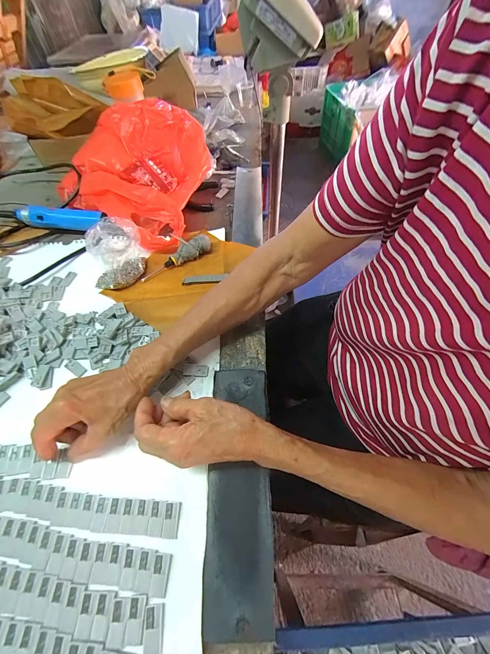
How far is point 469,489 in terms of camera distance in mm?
220

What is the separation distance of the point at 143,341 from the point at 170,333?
78 millimetres

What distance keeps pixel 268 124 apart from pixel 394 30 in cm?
203.5

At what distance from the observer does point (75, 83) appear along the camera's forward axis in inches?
27.30

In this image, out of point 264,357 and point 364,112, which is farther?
point 364,112

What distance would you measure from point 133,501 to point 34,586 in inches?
3.63

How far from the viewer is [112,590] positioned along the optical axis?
8.73 inches

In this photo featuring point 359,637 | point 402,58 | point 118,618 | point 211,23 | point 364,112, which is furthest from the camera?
point 402,58

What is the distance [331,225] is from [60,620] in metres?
0.40

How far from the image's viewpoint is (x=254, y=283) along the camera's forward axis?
11.80 inches

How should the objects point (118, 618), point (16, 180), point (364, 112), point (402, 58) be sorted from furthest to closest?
point (402, 58)
point (364, 112)
point (16, 180)
point (118, 618)

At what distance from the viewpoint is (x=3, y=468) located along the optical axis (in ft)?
0.92

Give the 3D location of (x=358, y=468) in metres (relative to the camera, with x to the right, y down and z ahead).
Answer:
(0.095, 0.118, 0.227)

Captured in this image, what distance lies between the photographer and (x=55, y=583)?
227 millimetres

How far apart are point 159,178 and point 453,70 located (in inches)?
19.03

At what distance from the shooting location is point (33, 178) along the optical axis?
2.143 feet

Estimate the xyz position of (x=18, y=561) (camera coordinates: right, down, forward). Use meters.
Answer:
(-0.198, 0.204, 0.237)

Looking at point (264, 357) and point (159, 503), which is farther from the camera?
point (264, 357)

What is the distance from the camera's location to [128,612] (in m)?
0.21

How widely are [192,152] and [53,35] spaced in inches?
67.71

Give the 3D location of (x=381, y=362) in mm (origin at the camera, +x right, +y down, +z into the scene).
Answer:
(141, 37, 281)

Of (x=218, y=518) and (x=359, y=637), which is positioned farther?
(x=359, y=637)

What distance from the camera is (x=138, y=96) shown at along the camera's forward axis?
0.60 meters
